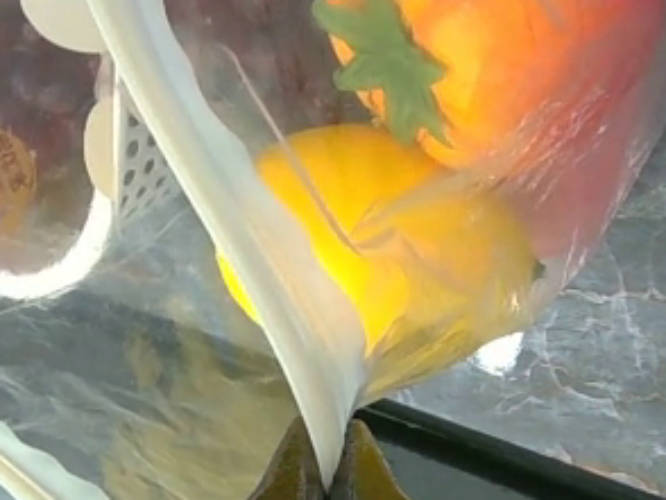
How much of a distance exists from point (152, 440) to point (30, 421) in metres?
0.02

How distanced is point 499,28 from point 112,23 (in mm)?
92

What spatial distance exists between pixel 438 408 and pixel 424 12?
0.741ft

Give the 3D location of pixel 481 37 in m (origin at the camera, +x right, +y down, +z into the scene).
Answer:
(0.029, -0.041, 0.174)

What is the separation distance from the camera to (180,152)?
4.20 inches

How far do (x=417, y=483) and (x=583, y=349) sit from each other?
0.340 feet

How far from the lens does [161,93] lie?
105 mm

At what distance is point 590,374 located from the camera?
33.0cm

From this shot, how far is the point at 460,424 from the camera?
1.202ft

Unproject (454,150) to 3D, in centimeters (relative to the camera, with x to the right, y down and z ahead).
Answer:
(2.6, -2.1, 18.9)

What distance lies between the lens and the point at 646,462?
0.33 m

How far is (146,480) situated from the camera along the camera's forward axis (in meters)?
0.17

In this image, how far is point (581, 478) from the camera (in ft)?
1.13

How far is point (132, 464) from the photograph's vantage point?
0.17 metres

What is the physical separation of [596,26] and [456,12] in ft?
0.10

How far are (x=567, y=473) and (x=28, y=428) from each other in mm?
240

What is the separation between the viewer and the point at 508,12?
0.17 meters

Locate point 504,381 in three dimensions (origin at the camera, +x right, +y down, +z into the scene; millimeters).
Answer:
(68, 53, 351)
